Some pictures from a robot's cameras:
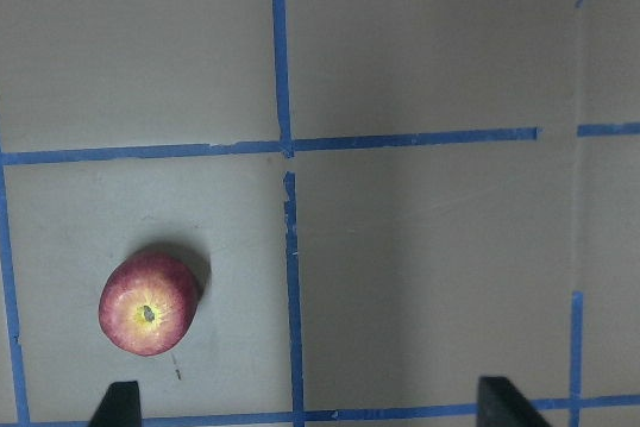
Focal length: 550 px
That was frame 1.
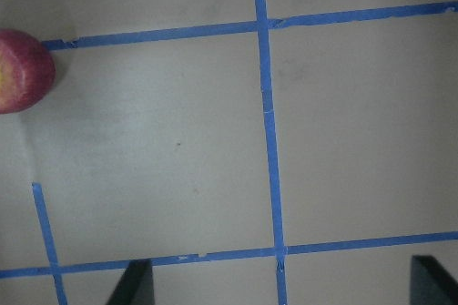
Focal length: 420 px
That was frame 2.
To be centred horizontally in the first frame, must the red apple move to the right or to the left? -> Right
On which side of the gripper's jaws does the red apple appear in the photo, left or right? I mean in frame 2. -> Left
